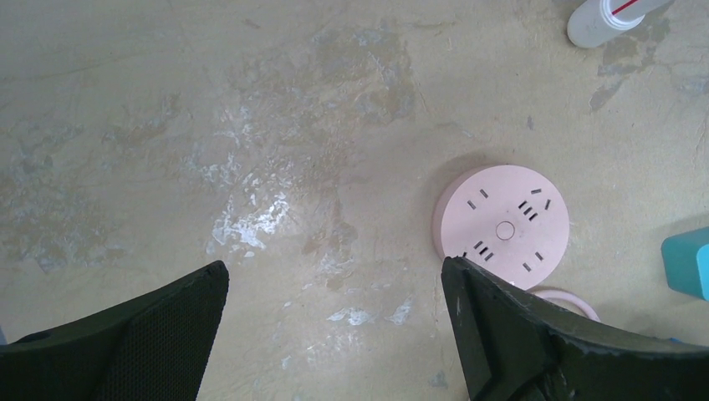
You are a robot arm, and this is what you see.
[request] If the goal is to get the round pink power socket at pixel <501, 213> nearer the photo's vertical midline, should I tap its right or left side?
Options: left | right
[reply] right
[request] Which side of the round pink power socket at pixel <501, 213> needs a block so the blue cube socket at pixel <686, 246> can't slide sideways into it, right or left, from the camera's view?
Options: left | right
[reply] right
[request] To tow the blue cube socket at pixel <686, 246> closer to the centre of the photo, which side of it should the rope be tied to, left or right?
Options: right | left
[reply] left
